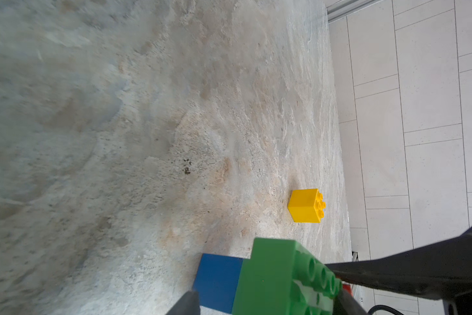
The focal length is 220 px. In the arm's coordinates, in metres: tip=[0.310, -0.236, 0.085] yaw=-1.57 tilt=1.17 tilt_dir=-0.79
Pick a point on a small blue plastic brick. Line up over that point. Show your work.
Small blue plastic brick: pixel (218, 283)
Going straight down, the gripper lands at: (266, 297)
Gap right in the image ~ 0.023 m, after correcting for the viewing angle (in raw pixels, the point is left of the landing spot)
Gap up in the image ~ -0.004 m
Image right, in the arm's axes = (cos(yaw), sin(yaw)) = (cos(-1.57), sin(-1.57)) = (0.001, -1.000)
Image up, in the arm's axes = (-sin(yaw), cos(yaw)) = (1.000, 0.001)
Move = gap right * image right + gap up * image up = 0.023 * (0.001, -1.000) + (-0.004) * (1.000, 0.001) = (-0.004, -0.023) m
Goal = tip + move = (0.310, -0.236) + (-0.004, -0.023) = (0.306, -0.259) m
Distance to move = sqrt((-0.004)**2 + (-0.023)**2) = 0.023 m
Already lined up (within 0.02 m)? 0.023 >= 0.02, so no
